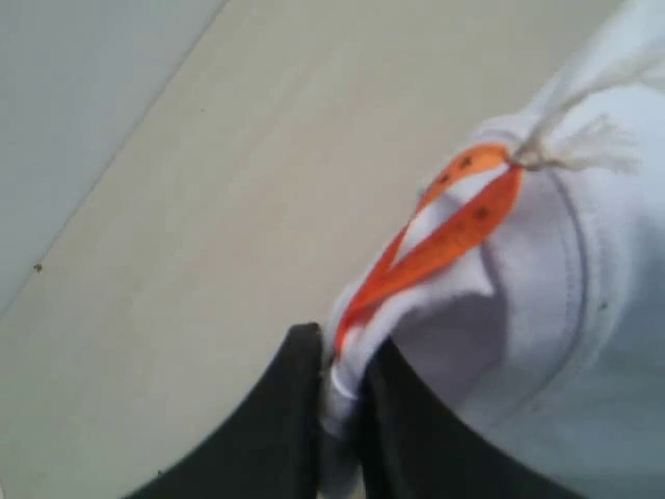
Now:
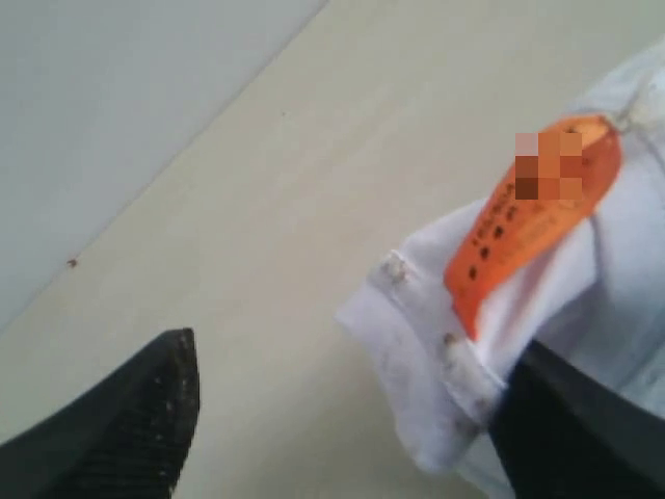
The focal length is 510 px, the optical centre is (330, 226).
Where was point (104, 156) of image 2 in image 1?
[52, 175]
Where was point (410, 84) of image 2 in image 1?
[306, 83]
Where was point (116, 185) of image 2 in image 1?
[68, 197]
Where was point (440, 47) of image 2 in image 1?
[324, 48]
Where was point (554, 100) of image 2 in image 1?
[412, 89]
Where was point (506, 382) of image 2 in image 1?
on the gripper
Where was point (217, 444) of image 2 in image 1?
[196, 397]
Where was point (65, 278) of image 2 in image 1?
[34, 283]
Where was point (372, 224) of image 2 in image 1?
[291, 204]
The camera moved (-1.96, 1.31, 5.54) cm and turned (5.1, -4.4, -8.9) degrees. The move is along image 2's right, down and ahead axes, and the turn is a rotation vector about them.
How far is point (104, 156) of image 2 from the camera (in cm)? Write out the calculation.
Match in image 1: (52, 175)
Lens distortion: small
With the camera's turn undone = (52, 175) rotated by (-5.1, 4.4, 8.9) degrees = (110, 184)
Disparity in y = 184 - 156 = 28 px
Pixels from centre = 184 - 226 = -42 px
Depth = (focal length × move down - pixels from centre × move ahead) / disparity = (510 × 1.31 - (-42) × 5.54) / 28 = (668.1 - (-232.68)) / 28 = 900.78 / 28 = 32.2 cm
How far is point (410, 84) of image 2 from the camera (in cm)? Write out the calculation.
Match in image 1: (306, 83)
Lens distortion: small
With the camera's turn undone = (306, 83) rotated by (-5.1, 4.4, 8.9) degrees = (364, 132)
Disparity in y = 132 - 84 = 48 px
Pixels from centre = 132 - 226 = -94 px
Depth = (focal length × move down - pixels from centre × move ahead) / disparity = (510 × 1.31 - (-94) × 5.54) / 48 = (668.1 - (-520.76)) / 48 = 1188.86 / 48 = 24.8 cm
